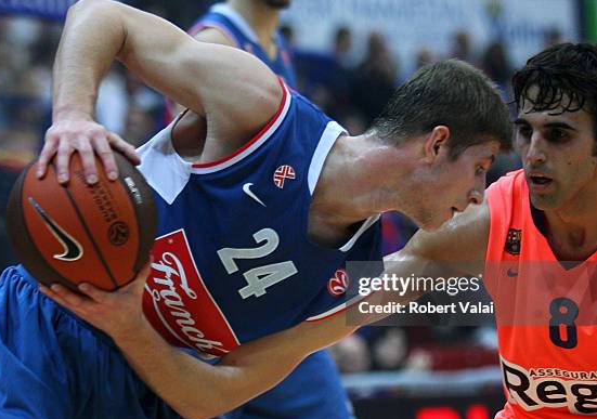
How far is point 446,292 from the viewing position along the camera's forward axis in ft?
27.7

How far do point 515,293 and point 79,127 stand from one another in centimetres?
220

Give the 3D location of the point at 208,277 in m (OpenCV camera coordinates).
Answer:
(-0.29, 0.22, 6.72)

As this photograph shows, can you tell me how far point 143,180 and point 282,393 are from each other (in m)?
3.60

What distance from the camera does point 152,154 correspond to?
274 inches

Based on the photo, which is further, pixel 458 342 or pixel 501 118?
pixel 458 342

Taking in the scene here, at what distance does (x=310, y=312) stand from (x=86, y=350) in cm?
82

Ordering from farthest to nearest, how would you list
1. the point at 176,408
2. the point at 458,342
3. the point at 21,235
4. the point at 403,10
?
1. the point at 403,10
2. the point at 458,342
3. the point at 176,408
4. the point at 21,235

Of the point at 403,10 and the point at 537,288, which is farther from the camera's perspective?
the point at 403,10

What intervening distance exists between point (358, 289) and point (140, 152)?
2.96ft

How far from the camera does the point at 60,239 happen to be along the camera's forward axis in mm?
5605

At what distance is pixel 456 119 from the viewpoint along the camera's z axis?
671 centimetres

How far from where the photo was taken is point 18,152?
1630cm

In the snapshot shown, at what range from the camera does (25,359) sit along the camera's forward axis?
260 inches

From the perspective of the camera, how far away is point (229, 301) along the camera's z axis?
6806 millimetres

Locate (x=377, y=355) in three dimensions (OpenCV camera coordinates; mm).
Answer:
(632, 1170, 16454)

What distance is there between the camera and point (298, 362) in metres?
7.35

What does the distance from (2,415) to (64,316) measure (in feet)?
1.87

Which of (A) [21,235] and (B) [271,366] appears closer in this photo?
(A) [21,235]

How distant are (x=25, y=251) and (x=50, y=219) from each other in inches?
8.2

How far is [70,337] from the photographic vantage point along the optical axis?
6.79 metres

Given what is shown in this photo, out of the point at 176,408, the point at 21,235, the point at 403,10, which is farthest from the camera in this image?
the point at 403,10

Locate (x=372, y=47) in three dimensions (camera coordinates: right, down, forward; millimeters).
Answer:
(773, -1706, 21604)
